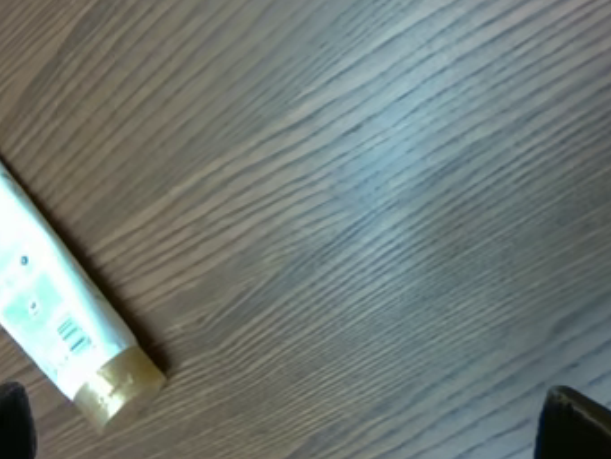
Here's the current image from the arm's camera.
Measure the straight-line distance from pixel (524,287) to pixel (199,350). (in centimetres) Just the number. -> 18.5
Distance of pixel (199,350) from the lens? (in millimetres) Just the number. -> 349
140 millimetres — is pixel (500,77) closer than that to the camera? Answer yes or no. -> no
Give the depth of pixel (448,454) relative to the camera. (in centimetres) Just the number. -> 31.4
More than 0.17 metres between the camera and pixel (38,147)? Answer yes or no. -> yes
